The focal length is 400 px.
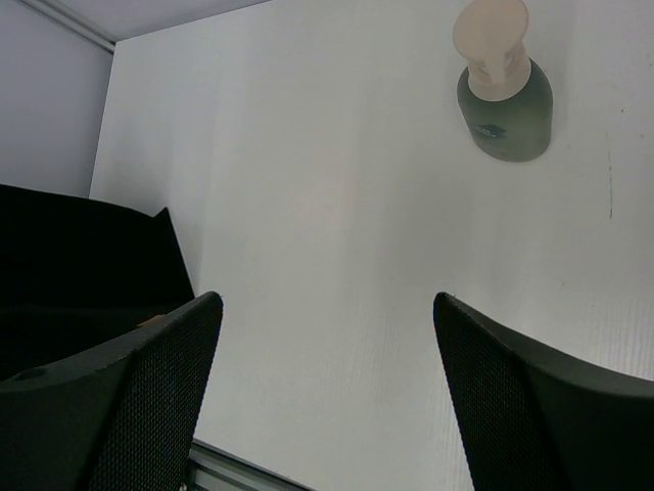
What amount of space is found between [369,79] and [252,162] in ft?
0.70

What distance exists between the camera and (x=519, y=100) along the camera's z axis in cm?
32.1

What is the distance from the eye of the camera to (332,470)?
1.648 ft

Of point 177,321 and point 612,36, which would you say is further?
point 612,36

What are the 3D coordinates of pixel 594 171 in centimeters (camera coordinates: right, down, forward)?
(27.0, -7.9, 40.6)

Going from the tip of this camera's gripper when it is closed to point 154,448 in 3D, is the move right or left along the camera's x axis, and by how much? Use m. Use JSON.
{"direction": "left", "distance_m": 0.040}

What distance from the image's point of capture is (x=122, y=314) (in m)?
0.55

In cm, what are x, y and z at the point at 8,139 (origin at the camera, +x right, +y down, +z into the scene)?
(-57.9, -19.4, 70.8)

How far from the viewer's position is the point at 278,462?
540 millimetres

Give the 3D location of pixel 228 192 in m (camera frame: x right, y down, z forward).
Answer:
(-0.164, -0.088, 0.636)

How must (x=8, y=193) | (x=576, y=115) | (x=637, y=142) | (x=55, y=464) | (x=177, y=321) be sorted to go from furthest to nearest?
(x=8, y=193)
(x=576, y=115)
(x=637, y=142)
(x=177, y=321)
(x=55, y=464)

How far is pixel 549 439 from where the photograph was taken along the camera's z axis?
70 millimetres

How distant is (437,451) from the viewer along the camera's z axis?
1.462 ft

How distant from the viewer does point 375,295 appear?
1.644ft

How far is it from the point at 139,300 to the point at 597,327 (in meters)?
0.57

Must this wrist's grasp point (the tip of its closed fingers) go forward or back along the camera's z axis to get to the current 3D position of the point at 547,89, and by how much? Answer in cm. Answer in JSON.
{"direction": "forward", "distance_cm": 18.3}

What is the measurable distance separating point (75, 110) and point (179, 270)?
1.457 ft

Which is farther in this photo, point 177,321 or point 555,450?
point 177,321

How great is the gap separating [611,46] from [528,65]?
188mm

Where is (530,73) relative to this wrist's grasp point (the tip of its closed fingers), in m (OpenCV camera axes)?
(0.160, -0.156, 0.165)

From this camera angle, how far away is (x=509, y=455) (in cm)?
8.6

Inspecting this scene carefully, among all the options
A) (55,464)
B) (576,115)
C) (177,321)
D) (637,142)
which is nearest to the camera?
(55,464)

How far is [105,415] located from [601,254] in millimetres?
448

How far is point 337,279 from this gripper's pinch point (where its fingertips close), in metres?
0.38

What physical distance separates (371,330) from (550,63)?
14.44 inches

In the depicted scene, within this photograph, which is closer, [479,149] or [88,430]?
[88,430]

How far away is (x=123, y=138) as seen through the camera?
0.78 m
